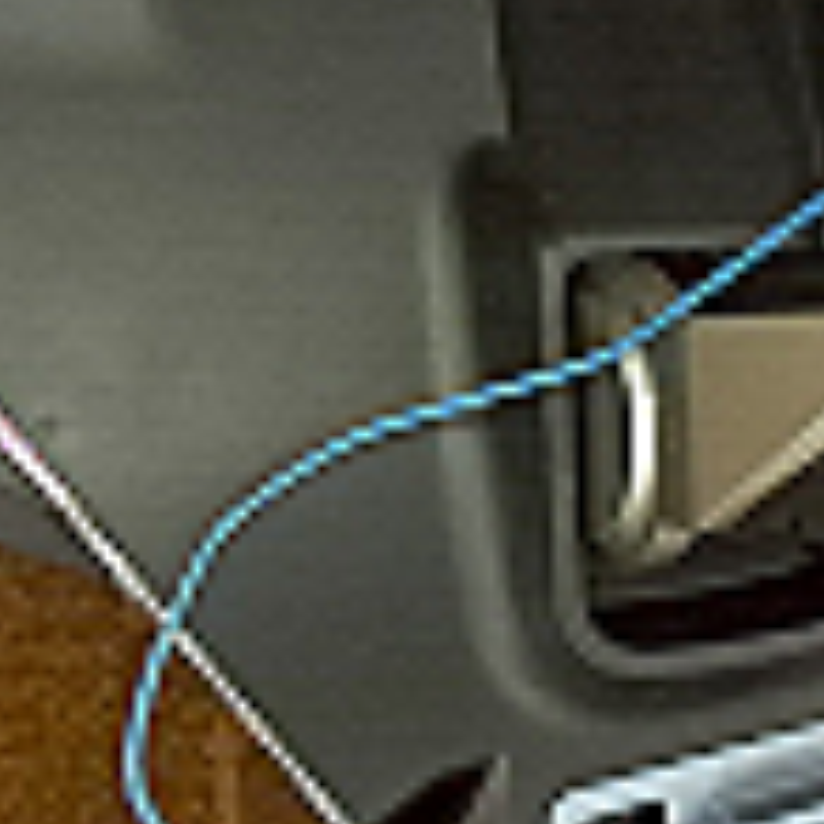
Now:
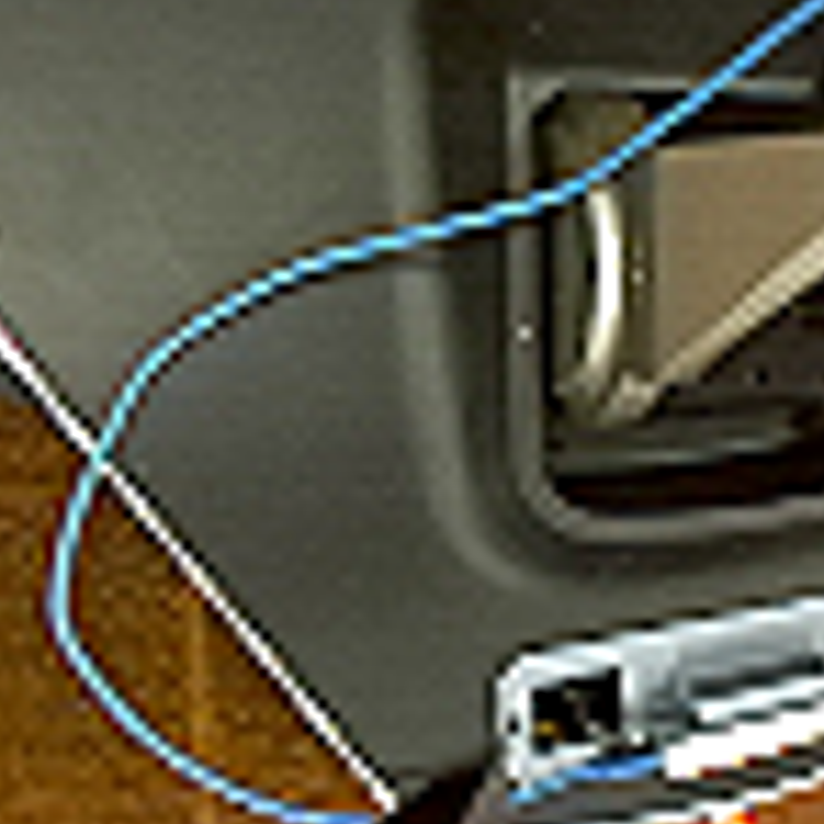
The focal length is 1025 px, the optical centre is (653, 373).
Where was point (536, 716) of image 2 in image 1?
out of view
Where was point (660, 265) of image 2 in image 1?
[692, 426]
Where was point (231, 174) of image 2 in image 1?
[288, 352]
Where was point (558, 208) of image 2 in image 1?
[590, 377]
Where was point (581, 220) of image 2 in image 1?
[614, 383]
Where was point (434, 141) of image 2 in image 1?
[472, 310]
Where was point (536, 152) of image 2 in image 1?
[567, 320]
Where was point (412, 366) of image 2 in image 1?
[457, 520]
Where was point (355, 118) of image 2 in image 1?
[399, 293]
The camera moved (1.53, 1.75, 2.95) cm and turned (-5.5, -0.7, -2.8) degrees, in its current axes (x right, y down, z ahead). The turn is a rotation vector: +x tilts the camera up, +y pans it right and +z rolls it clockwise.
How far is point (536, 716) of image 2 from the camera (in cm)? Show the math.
Same point in image 1: out of view, so can't triangulate
Estimated depth ≈ 41.5 cm
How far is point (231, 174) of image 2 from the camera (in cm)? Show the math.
Same point in image 1: (288, 352)
Lens distortion: small
Without the rotation = (288, 352) rotated by (5.5, 0.7, 2.8) degrees = (303, 236)
Parallax in x = 303 - 231 = 72 px
Pixels from centre = 303 - 653 = -350 px
Depth = (focal length · move right - pixels from centre · move ahead) / parallax = (1025 · 1.53 - (-350) · 2.95) / 72 = (1568.25 - (-1032.5)) / 72 = 2600.75 / 72 = 36.1 cm
